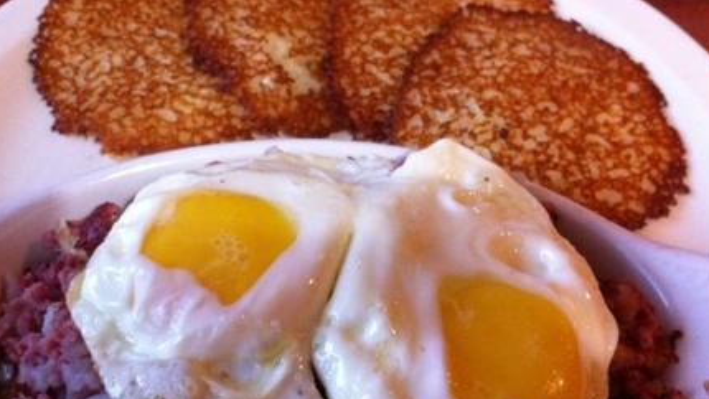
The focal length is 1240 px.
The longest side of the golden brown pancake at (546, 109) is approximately 9.9 centimetres.
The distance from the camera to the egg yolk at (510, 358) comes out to 29.3 centimetres.
